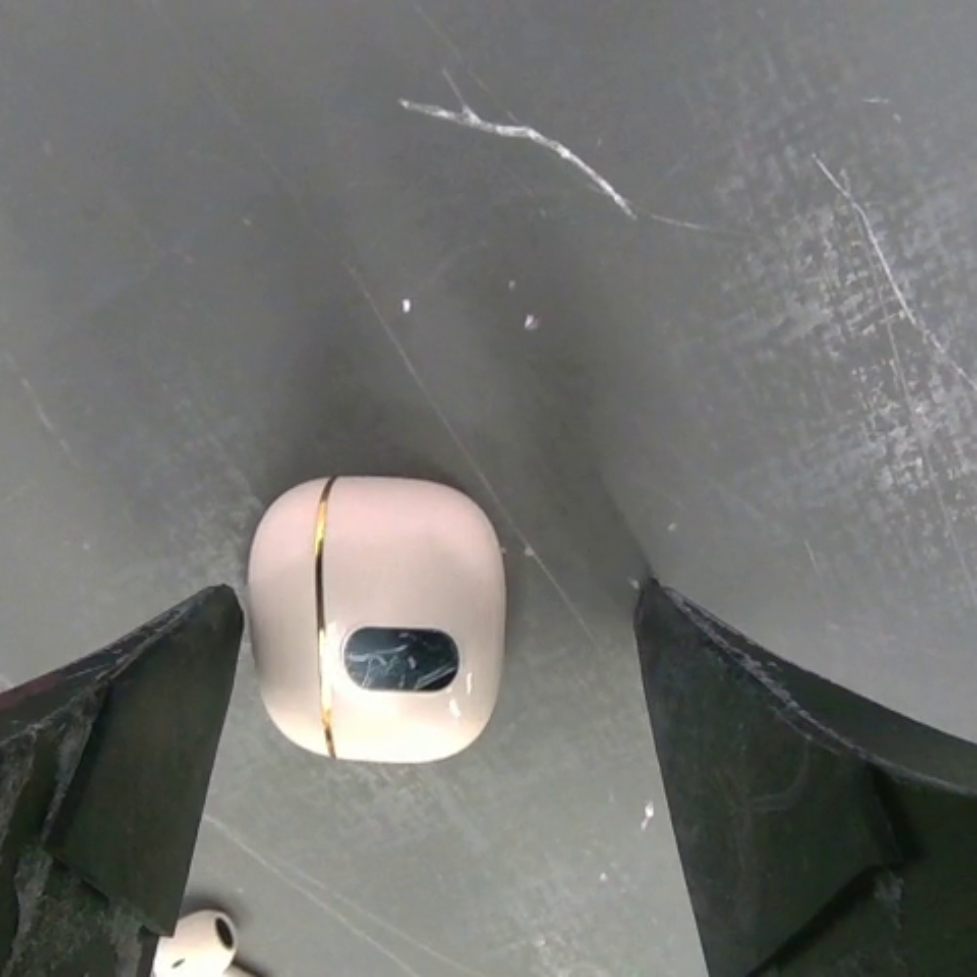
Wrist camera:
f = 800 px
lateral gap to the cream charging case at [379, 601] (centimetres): left 1
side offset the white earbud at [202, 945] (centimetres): left 6
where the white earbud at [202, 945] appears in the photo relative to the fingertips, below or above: below
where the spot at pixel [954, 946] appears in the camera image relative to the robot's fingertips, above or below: below
